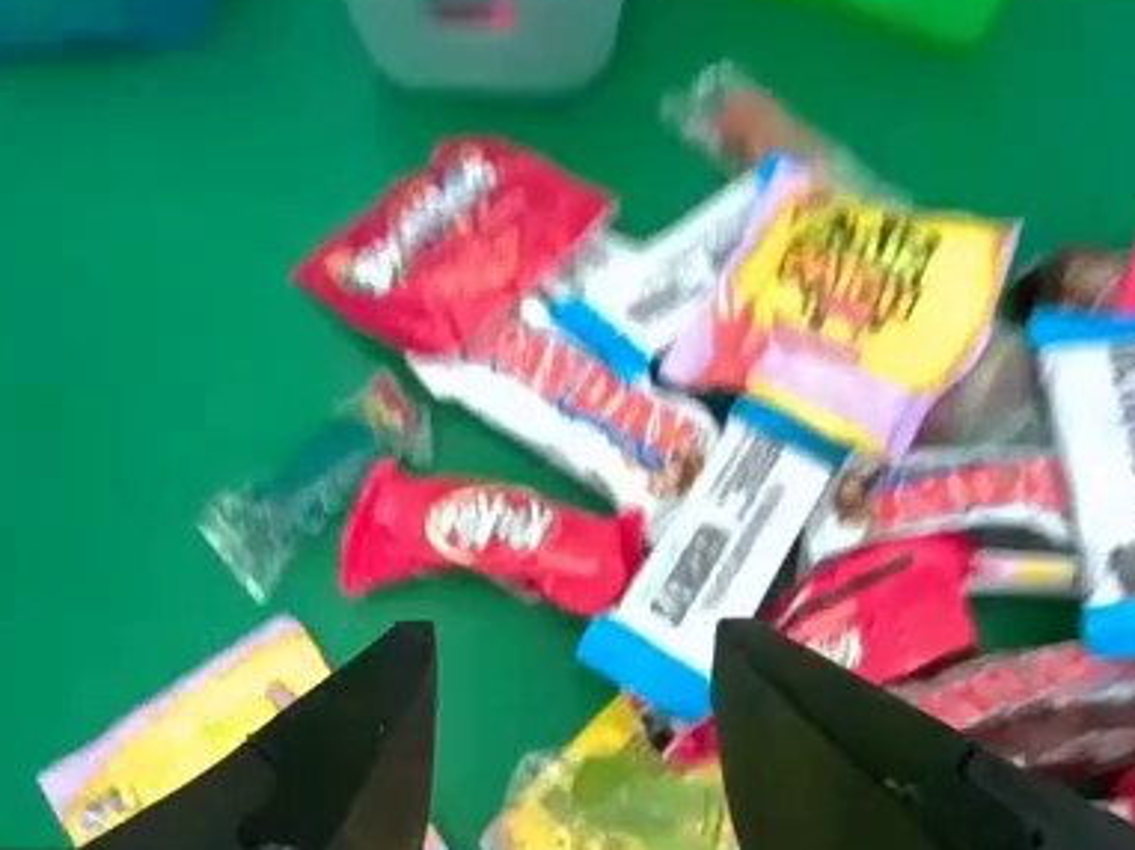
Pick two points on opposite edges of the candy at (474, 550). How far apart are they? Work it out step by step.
Real size ≈ 7.7 cm
Edges: (348, 522), (624, 583)
Size in pixels = √((624 - 348)² + (583 - 522)²) = 283 px
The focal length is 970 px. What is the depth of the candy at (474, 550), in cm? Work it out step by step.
Depth = focal length × real size / size in pixels = 970 × 7.7 / 283 = 26.4 cm
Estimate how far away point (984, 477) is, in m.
0.242
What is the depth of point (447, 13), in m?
0.303
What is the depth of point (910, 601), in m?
0.231
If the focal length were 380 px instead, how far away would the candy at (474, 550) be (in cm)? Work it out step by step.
Depth = focal length × real size / size in pixels = 380 × 7.7 / 283 = 10.3 cm
